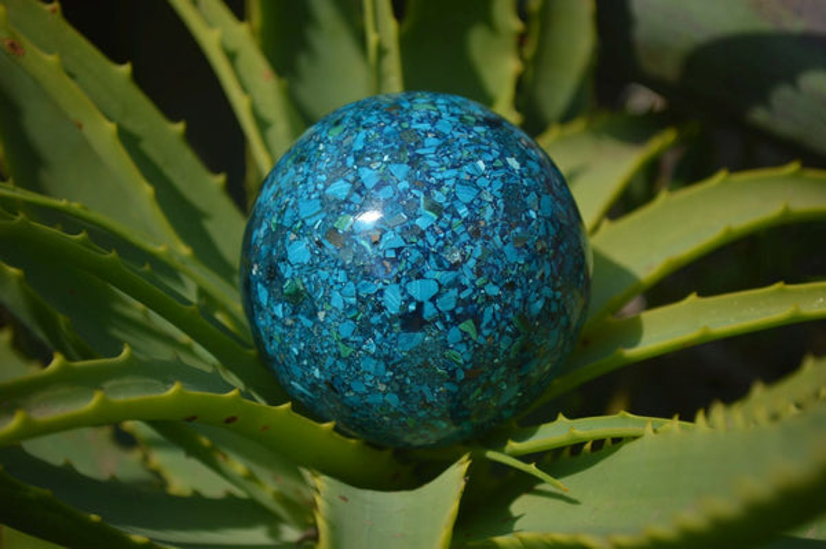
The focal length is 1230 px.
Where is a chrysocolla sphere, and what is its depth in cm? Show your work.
Pixel: (415, 268)
Edges: (409, 92), (420, 445)
Size in the image = √((420 − 409)² + (445 − 92)²) = 353 px
True size ≈ 7.5 cm
Depth = focal length × true size / size in the image = 1230 × 7.5 / 353 = 26.1 cm
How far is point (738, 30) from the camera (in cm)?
34.9
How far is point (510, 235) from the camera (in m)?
0.259
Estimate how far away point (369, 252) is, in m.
0.254
